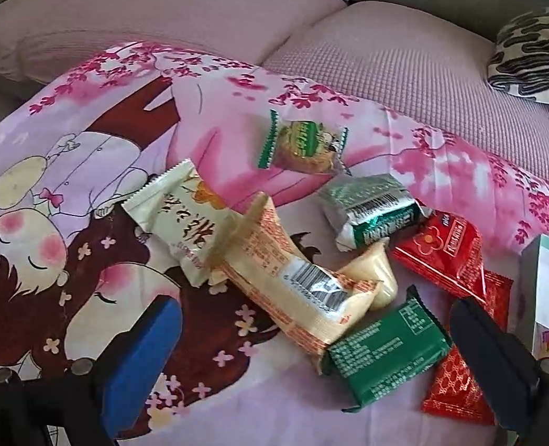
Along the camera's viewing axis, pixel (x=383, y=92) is 15 inches out.
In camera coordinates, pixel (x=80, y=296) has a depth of 8 inches.
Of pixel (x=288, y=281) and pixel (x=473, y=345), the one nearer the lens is pixel (x=473, y=345).
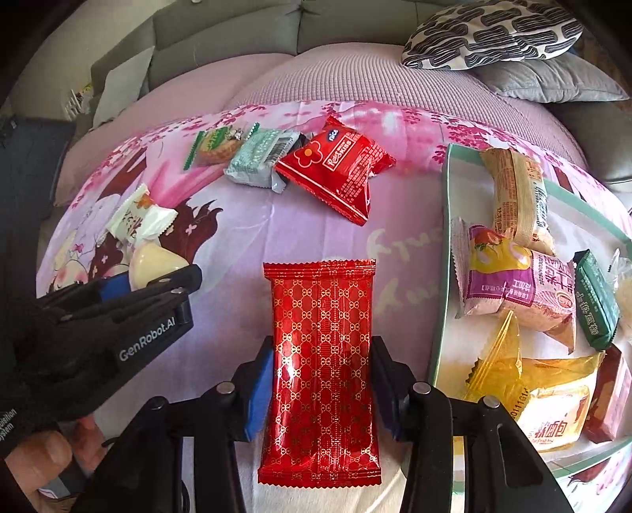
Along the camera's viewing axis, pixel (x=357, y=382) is 4 inches out.
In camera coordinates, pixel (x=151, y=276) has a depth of 5 inches.
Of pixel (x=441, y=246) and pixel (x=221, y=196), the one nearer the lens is pixel (x=441, y=246).
